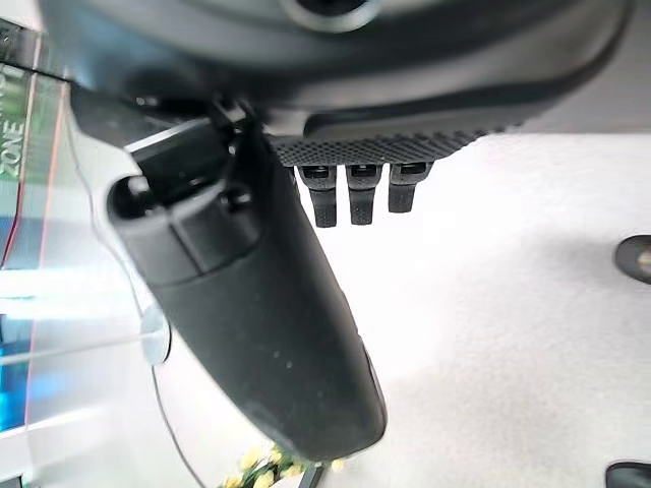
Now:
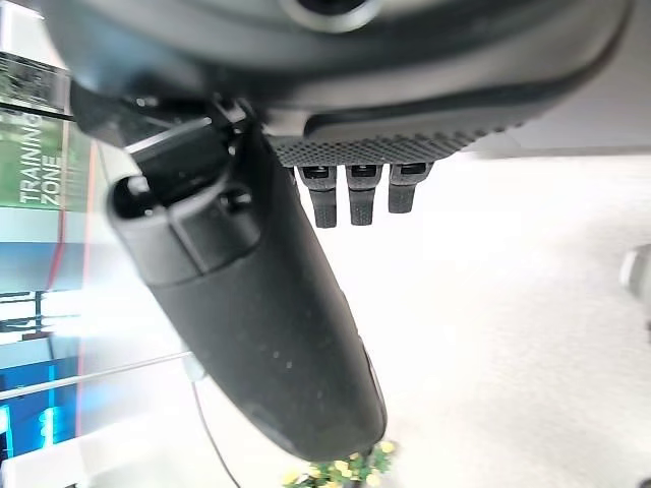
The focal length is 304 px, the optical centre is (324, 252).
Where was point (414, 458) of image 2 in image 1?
[381, 442]
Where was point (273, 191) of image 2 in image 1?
on the gripper
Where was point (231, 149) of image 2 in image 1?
on the gripper
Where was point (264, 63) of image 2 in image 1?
on the gripper
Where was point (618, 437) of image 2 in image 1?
[588, 420]
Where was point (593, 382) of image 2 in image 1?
[565, 365]
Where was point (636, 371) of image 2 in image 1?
[608, 354]
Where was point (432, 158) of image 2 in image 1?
on the gripper
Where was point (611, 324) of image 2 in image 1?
[586, 306]
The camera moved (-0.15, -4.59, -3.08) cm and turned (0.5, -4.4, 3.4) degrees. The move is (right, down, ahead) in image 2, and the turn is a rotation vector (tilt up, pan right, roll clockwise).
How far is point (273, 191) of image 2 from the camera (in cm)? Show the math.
Match in image 1: it moves with the camera, so can't triangulate
Estimated depth ≈ 6.0 cm
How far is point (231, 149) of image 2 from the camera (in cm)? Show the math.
Match in image 1: it moves with the camera, so can't triangulate
Estimated depth ≈ 5.3 cm
